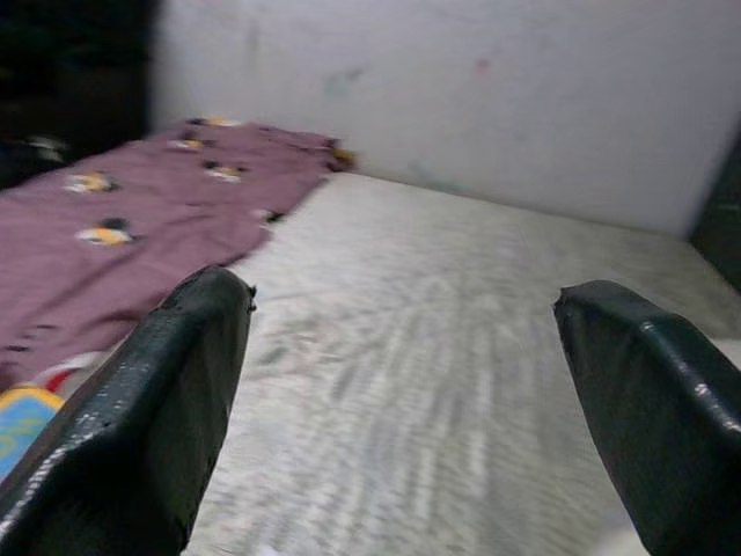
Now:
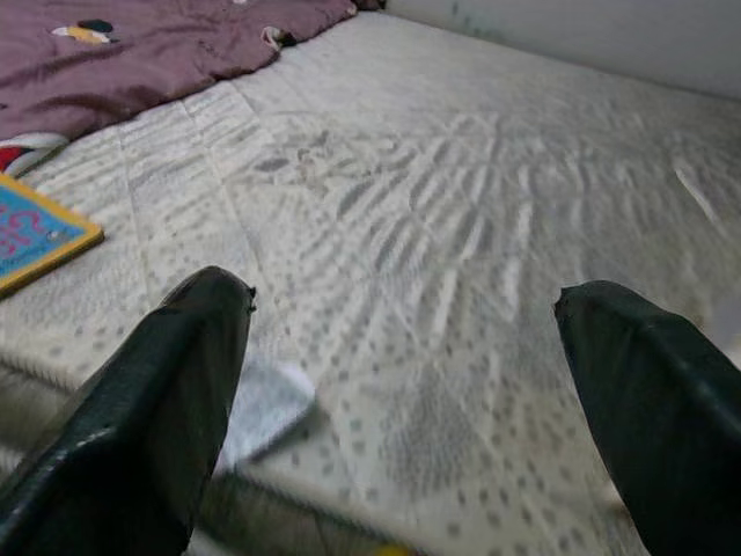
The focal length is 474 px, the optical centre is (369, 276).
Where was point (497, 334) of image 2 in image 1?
[470, 512]
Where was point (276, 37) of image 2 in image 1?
[266, 218]
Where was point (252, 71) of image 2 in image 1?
[248, 253]
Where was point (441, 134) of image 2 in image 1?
[412, 305]
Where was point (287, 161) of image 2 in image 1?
[285, 350]
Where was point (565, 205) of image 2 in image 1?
[519, 366]
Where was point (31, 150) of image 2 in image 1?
[77, 369]
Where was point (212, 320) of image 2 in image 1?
on the gripper
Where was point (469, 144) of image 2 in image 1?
[436, 311]
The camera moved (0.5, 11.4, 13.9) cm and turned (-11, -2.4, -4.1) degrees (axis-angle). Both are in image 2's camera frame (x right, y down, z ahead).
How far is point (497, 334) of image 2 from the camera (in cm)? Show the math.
Same point in image 1: (470, 512)
Lens distortion: small
Without the rotation = (470, 512) rotated by (11, 2.4, 4.1) degrees = (470, 415)
Disparity in y = 415 - 334 = 81 px
Pixels from centre = 415 - 276 = 139 px
Depth = (focal length * move down - pixels from centre * move ahead) / disparity = (474 * 11.4 - 139 * 13.9) / 81 = (5403.6 - 1932.1) / 81 = 3471.5 / 81 = 42.9 cm
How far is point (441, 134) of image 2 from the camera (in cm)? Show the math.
Same point in image 1: (412, 305)
Lens distortion: small
Without the rotation = (412, 305) rotated by (11, 2.4, 4.1) degrees = (434, 217)
Disparity in y = 217 - 134 = 83 px
Pixels from centre = 217 - 276 = -59 px
Depth = (focal length * move down - pixels from centre * move ahead) / disparity = (474 * 11.4 - (-59) * 13.9) / 83 = (5403.6 - (-820.1)) / 83 = 6223.7 / 83 = 75.0 cm
